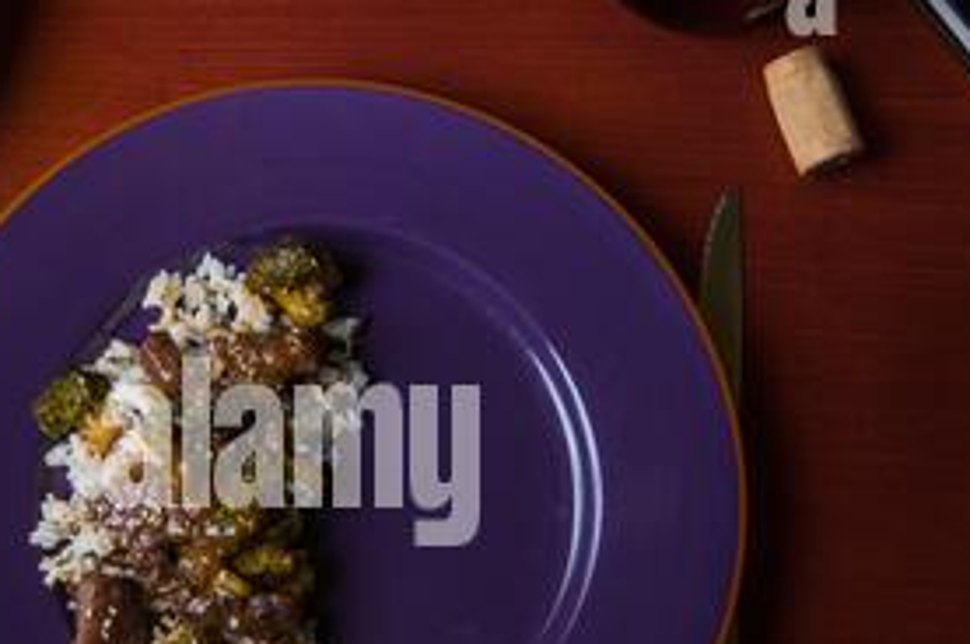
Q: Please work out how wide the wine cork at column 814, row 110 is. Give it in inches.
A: roughly 1.0 in
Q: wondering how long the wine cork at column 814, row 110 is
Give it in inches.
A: roughly 1.6 in
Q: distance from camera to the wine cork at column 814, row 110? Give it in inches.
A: roughly 29.0 in
